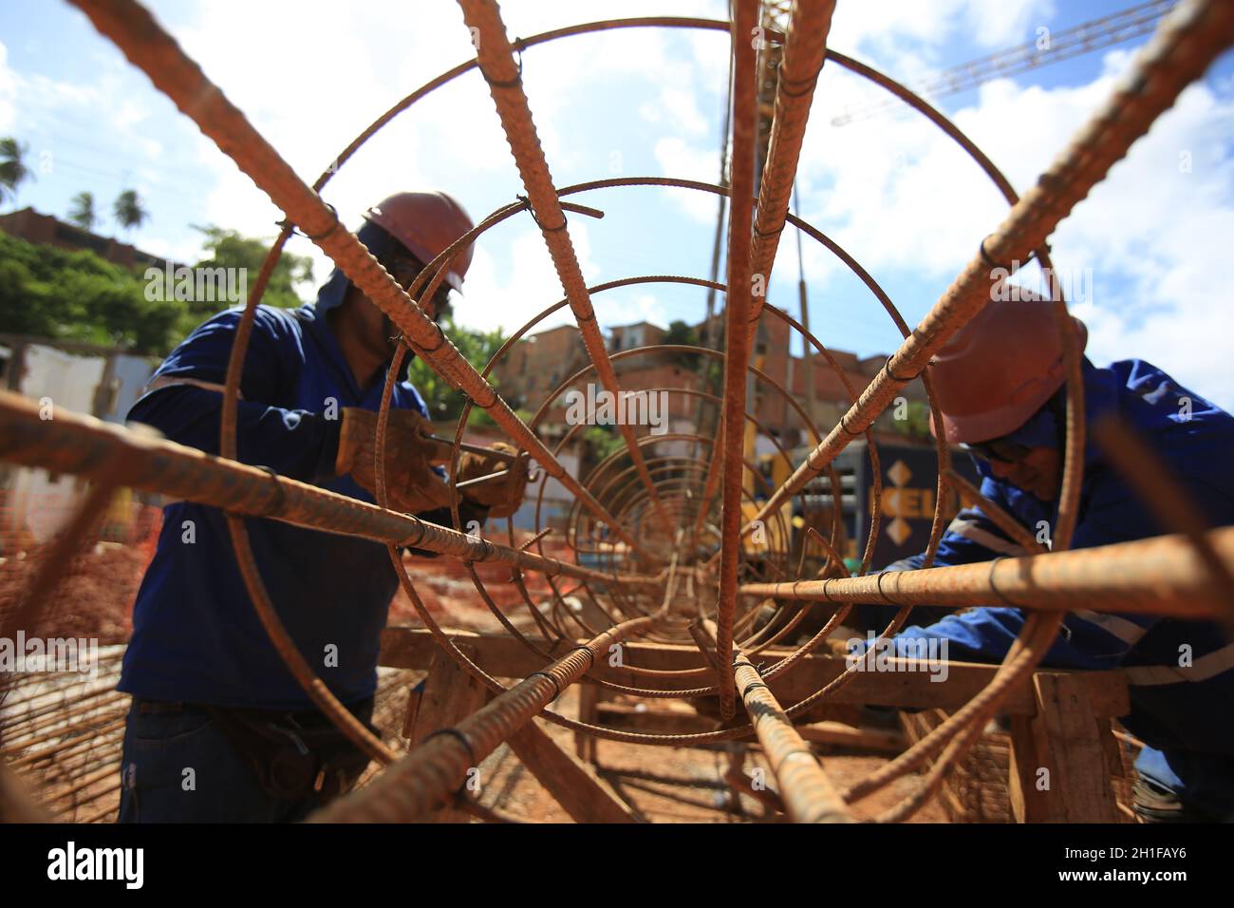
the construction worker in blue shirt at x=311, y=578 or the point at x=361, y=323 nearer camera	the construction worker in blue shirt at x=311, y=578
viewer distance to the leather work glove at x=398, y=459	1.087 metres
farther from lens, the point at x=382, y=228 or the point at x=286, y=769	the point at x=382, y=228
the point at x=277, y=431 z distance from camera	1.053 metres
